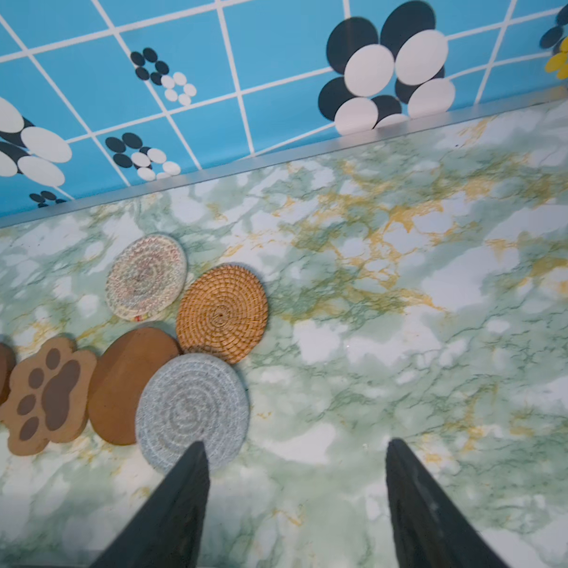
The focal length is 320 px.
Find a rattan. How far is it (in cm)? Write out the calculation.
Location: (222, 313)
Edges: (212, 354), (236, 265)
Span in pixels = sqrt((236 - 212)^2 + (354 - 265)^2) = 92 px
True span ≈ 9.3 cm
Distance = focal length * true span / span in pixels = 320 * 9.3 / 92 = 32.3 cm
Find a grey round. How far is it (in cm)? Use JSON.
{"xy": [192, 407], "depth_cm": 30.0}
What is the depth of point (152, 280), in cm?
37.3
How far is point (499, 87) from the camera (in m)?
0.391
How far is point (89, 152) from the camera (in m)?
0.438
